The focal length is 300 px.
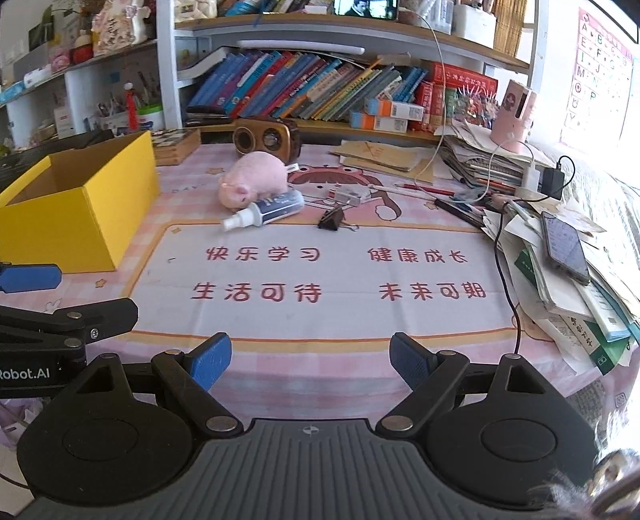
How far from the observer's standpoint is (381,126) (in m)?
0.682

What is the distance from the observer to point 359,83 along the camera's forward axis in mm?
658

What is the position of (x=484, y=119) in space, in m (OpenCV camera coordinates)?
(0.474, -0.396, 0.637)

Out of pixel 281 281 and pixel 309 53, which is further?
pixel 309 53

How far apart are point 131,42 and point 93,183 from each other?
548mm

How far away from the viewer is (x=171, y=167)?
56.6 cm

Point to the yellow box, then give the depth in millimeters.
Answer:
(80, 208), 252 millimeters

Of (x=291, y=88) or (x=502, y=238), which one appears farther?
(x=291, y=88)

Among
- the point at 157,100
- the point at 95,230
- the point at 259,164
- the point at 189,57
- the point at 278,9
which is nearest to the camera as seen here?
the point at 95,230

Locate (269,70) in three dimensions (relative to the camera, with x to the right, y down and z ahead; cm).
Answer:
(-10.2, -50.1, 64.3)

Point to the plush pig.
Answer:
(253,180)

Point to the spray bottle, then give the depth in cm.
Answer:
[265,210], 38.1 cm

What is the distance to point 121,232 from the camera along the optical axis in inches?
13.12

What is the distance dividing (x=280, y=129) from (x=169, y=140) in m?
0.267

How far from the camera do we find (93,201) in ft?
0.860

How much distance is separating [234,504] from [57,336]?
9.7 centimetres

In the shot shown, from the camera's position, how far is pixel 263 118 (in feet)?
1.753

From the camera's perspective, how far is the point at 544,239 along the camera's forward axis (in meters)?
0.330

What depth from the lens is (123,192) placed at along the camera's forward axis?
334 mm

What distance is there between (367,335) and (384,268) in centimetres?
10.2
